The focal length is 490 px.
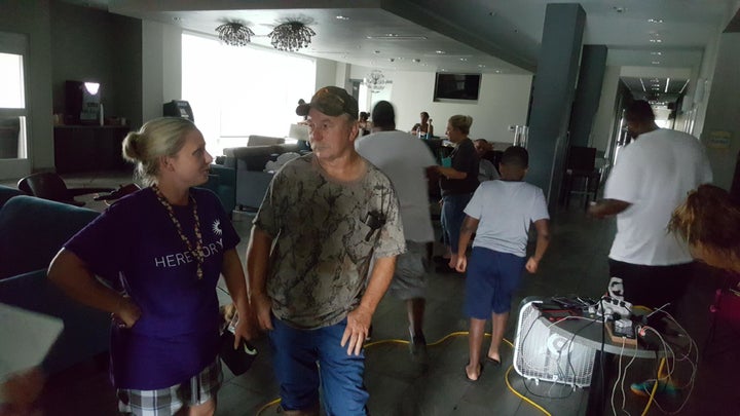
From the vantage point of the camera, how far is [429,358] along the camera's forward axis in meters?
3.11

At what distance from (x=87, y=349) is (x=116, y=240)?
1505 mm

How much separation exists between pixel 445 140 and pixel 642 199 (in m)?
9.25

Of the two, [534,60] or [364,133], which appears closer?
[364,133]

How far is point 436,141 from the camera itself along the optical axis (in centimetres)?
897

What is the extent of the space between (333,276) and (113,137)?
9876 millimetres

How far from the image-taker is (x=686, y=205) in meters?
1.65

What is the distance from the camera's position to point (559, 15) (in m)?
6.23

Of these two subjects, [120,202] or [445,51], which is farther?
[445,51]

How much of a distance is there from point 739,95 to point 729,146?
2.03 ft

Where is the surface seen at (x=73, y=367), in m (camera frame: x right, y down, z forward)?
(-1.67, 0.90, 2.76)

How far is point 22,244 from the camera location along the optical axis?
2.86m

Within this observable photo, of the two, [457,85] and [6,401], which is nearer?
[6,401]

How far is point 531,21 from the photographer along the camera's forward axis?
7.76 m

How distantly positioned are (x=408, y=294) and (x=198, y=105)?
10.1m

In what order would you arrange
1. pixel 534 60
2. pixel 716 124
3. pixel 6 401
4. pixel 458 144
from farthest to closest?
pixel 534 60 → pixel 716 124 → pixel 458 144 → pixel 6 401

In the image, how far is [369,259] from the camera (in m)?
1.75

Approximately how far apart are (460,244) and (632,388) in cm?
135

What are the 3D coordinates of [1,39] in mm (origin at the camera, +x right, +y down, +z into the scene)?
(-5821, -2663, 7734)

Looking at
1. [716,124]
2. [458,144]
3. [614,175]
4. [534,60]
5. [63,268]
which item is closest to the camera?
[63,268]

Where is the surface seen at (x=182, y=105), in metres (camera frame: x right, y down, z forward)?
(-3.94, -2.16, 10.30)

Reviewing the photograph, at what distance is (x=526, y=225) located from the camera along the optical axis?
8.97 ft

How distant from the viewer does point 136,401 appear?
154cm
